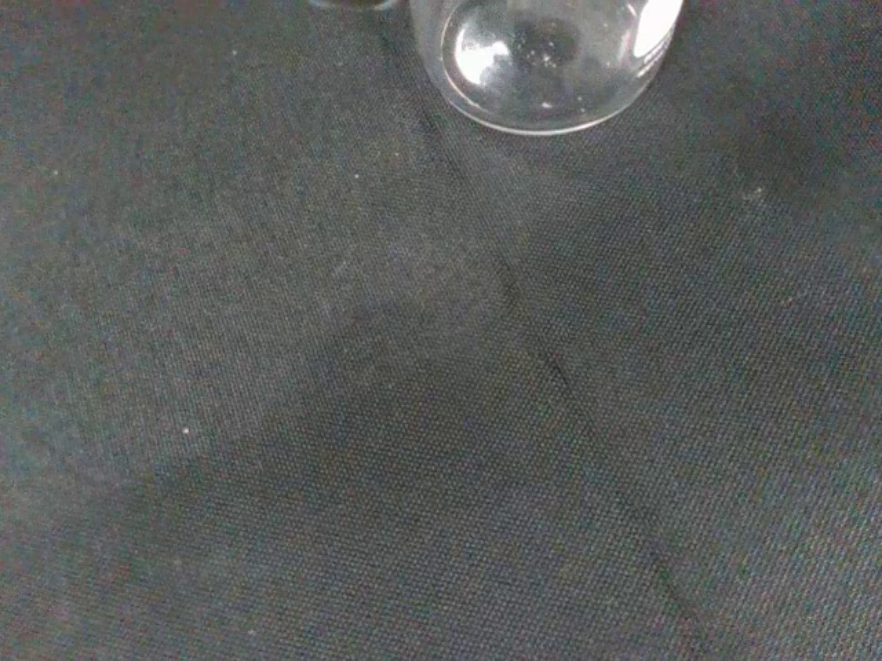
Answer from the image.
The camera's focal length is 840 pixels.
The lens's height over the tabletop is 5.5 in.
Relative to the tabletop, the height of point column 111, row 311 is 0.0 in.
